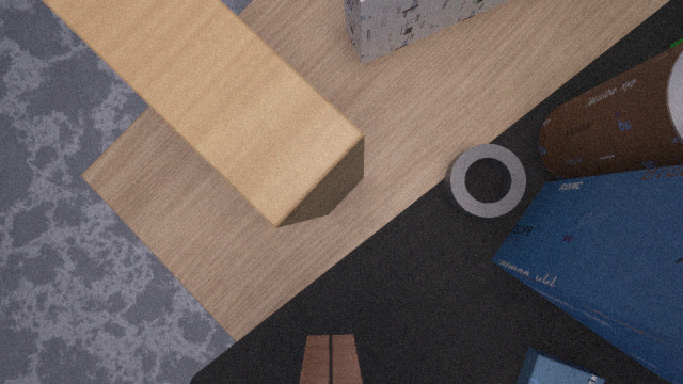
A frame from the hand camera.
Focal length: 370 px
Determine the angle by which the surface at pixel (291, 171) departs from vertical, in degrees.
90
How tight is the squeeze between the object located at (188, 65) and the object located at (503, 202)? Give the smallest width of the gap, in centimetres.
6.0
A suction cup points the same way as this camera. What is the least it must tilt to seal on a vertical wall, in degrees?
86
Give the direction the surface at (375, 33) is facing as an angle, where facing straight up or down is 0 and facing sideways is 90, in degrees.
90
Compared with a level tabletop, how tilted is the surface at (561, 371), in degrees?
1
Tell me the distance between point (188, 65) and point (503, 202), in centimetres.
21.7
